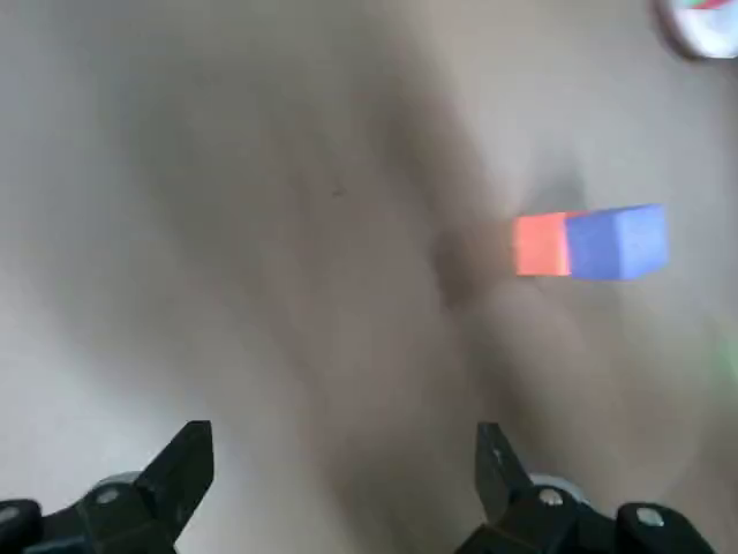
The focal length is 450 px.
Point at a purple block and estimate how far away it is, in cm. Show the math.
Position in the image: (620, 242)
Edges: (613, 209), (622, 279)
Size in pixels = sqrt((622 - 613)**2 + (279 - 209)**2) = 71 px
Actual size ~ 6.2 cm
Distance from the camera = focal length * actual size / size in pixels = 450 * 6.2 / 71 = 39.3 cm
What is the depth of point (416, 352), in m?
0.447
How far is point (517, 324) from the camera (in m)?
0.499
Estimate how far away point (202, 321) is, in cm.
36.2
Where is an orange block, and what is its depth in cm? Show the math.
Position in the image: (539, 236)
Edges: (543, 215), (543, 275)
Size in pixels = 275 - 215 = 60 px
Actual size ~ 6.1 cm
Distance from the camera = focal length * actual size / size in pixels = 450 * 6.1 / 60 = 45.8 cm
